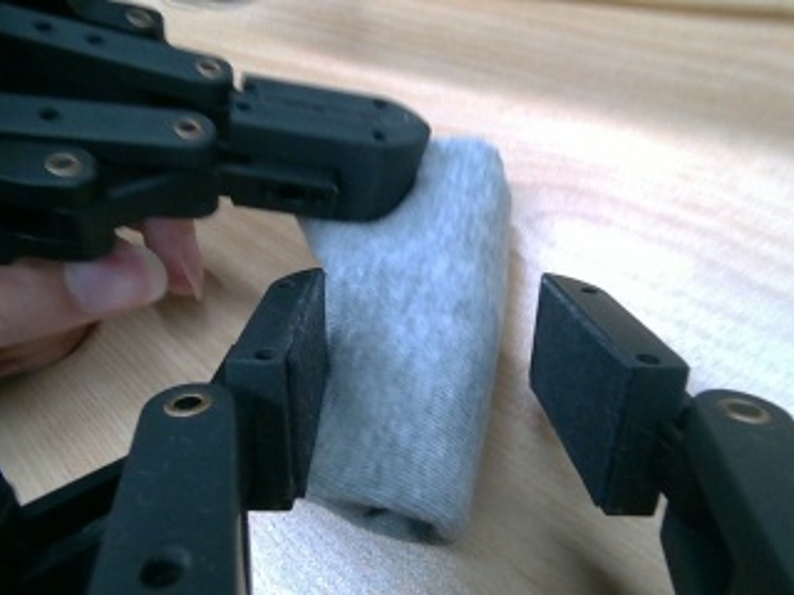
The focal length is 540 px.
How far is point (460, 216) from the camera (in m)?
0.098
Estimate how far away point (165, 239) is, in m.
0.130
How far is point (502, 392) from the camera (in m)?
0.117
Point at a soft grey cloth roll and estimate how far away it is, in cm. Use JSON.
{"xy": [415, 335], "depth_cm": 8.9}
